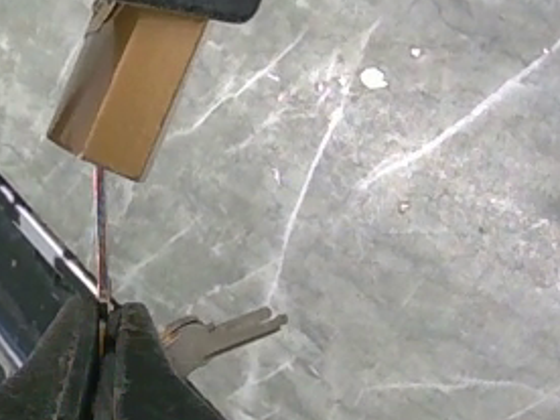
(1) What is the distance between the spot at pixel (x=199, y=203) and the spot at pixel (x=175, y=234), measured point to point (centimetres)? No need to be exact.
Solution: 2 centimetres
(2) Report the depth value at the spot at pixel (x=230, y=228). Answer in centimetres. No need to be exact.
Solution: 31 centimetres
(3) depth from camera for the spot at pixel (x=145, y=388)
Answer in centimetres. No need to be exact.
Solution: 10 centimetres
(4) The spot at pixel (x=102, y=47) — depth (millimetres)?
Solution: 115 millimetres
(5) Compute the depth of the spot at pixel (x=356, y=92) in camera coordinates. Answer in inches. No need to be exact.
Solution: 11 inches
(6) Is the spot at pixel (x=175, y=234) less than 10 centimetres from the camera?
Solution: Nope
